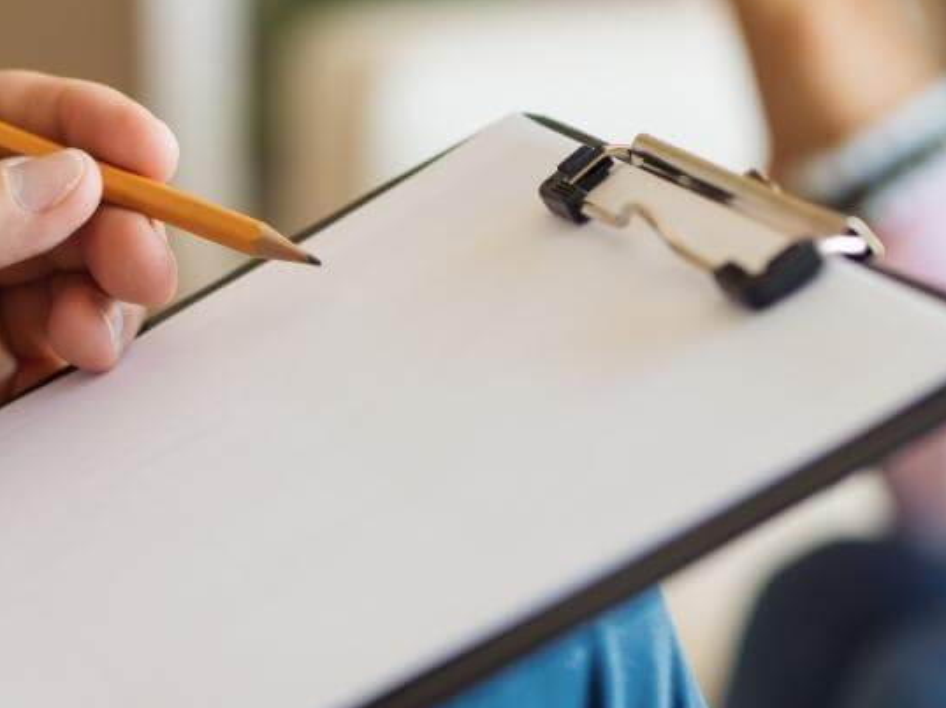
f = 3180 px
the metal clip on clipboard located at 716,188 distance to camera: 25.3 inches
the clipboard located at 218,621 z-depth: 22.7 inches
